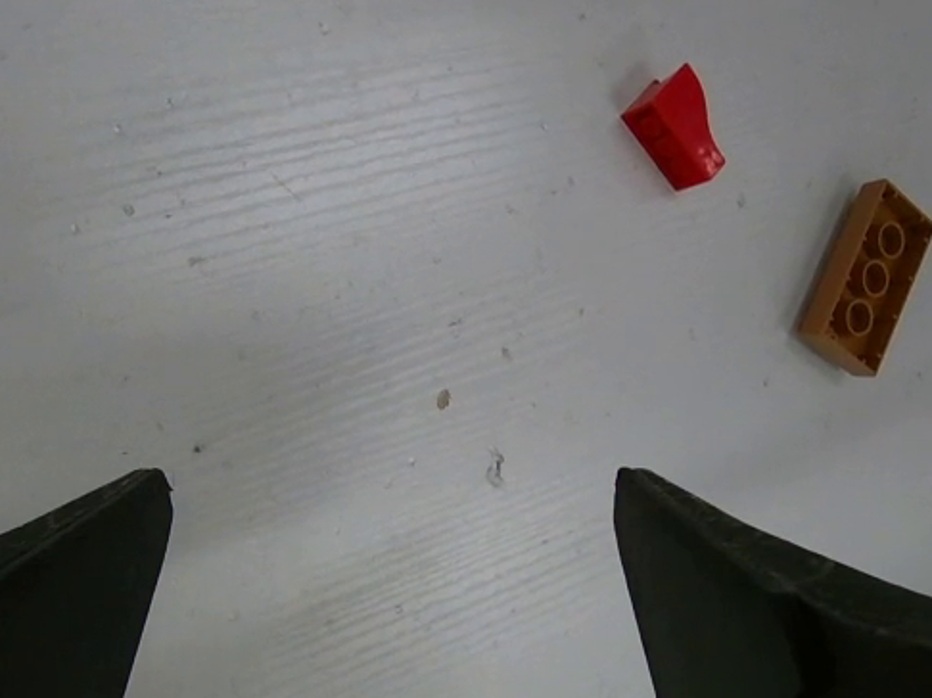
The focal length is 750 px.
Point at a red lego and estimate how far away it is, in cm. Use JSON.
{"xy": [668, 119], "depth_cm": 22.7}
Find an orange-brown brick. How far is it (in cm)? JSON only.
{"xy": [867, 277], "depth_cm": 27.2}
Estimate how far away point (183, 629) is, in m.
0.20
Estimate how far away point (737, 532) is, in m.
0.10
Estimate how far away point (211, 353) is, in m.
0.20
